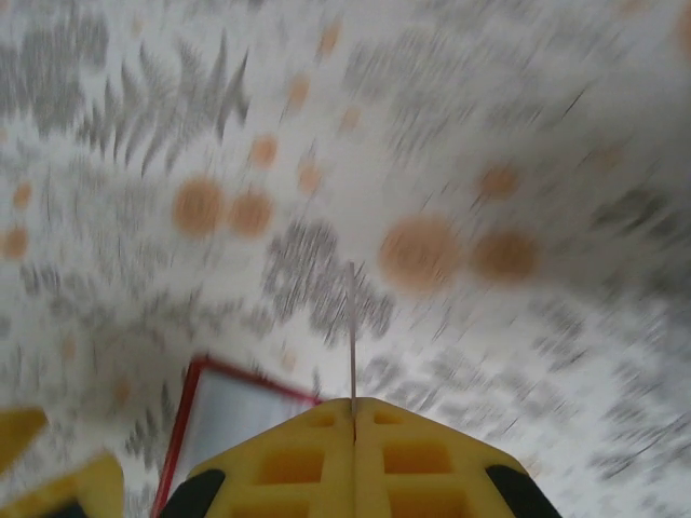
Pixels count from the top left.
Report the depth value at the credit card at (353,324). I need it in mm. Say it as you would aloud.
Two hundred twenty-four millimetres
Report the depth value at the spot at pixel (170,213). I need it in mm. Say it as you would aloud.
Two hundred eighty millimetres
Report the depth value at the spot at pixel (659,486). I need it in mm. Say it as you would aloud.
One hundred seventy-two millimetres
Report the depth value at the spot at pixel (191,41). I need it in mm. Say it as you would aloud.
Two hundred ninety-three millimetres
Report the depth value at the spot at pixel (26,495). I need it in mm. Say it as you would aloud.
One hundred fifty-seven millimetres
Report the depth value at the spot at pixel (367,66). I need it in mm. Say it as you would aloud.
Two hundred forty-three millimetres
Ranking the spot at pixel (118,335) and the spot at pixel (387,451) by distance from the camera, which comes out farther?
The spot at pixel (118,335)
how far is the credit card at (353,324) from the spot at pixel (659,486) in real life
I need it in mm. Say it as you would aloud.
One hundred forty-eight millimetres
